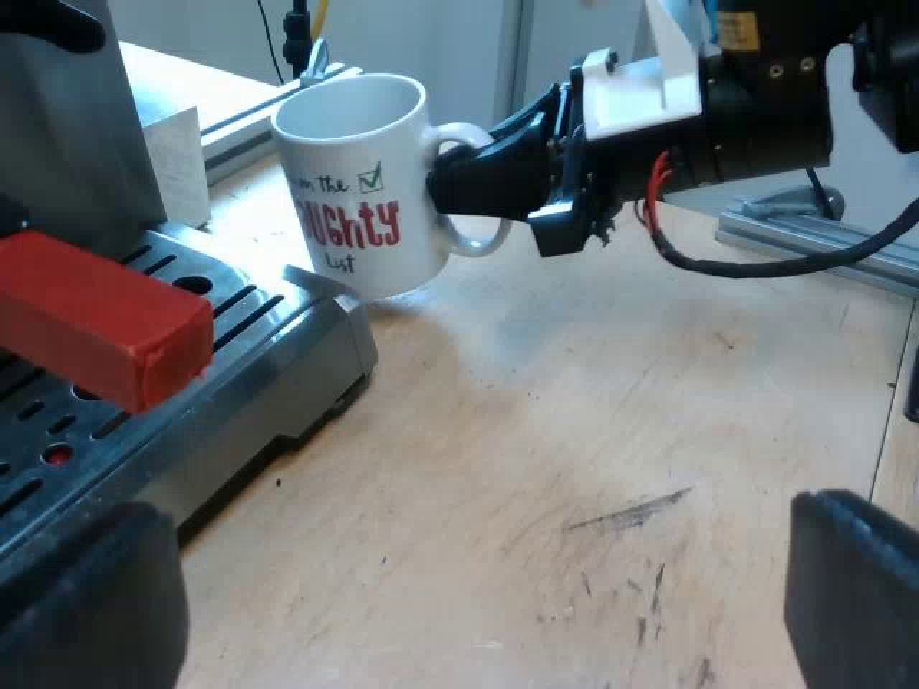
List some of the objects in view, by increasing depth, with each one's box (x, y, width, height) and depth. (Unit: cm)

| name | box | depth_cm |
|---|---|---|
| red rectangular block | [0, 231, 213, 182] | 15.3 |
| silver espresso machine | [0, 0, 378, 583] | 38.4 |

